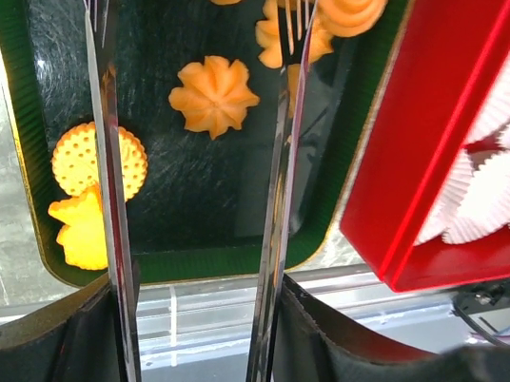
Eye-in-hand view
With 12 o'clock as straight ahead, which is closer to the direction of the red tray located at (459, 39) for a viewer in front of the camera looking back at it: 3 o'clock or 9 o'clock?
9 o'clock
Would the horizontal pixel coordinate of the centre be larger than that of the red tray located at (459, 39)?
no
